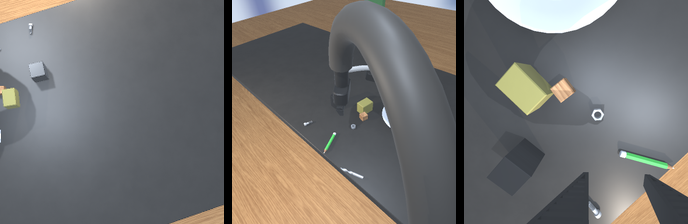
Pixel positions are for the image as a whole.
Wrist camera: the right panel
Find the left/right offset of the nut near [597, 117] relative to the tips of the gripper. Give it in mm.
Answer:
11 to the left
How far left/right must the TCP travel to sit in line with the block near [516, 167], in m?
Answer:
0.116 to the left
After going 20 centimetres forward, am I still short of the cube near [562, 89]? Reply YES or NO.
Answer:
NO
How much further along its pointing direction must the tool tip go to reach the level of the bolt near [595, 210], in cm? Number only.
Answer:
9.9
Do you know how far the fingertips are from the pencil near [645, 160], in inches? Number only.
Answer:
4.7
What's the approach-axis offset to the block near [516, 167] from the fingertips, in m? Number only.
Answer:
0.050
